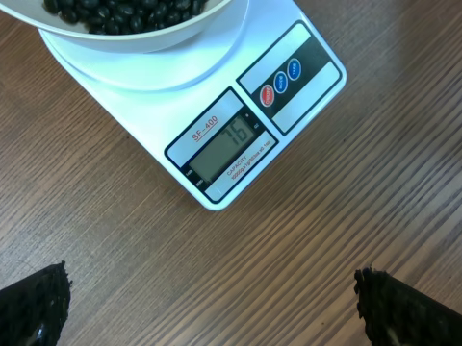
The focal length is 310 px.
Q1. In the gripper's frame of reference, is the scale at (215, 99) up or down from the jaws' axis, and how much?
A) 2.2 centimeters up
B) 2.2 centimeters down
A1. A) 2.2 centimeters up

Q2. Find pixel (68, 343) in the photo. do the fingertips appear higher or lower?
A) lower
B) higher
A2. B) higher

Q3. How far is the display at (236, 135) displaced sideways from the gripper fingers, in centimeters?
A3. 1.1 centimeters to the right

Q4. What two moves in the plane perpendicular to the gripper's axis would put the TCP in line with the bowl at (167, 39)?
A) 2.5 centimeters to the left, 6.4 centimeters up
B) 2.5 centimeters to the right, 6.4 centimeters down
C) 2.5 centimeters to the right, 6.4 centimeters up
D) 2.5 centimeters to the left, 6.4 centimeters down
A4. A) 2.5 centimeters to the left, 6.4 centimeters up

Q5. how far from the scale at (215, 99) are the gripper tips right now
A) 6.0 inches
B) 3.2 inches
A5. A) 6.0 inches

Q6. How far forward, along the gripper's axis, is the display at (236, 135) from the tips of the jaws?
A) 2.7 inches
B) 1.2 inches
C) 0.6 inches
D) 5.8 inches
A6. D) 5.8 inches

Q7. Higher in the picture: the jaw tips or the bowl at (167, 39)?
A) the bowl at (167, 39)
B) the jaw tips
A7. A) the bowl at (167, 39)

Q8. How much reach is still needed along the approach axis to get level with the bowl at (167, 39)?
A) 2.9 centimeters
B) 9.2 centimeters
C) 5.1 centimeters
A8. B) 9.2 centimeters

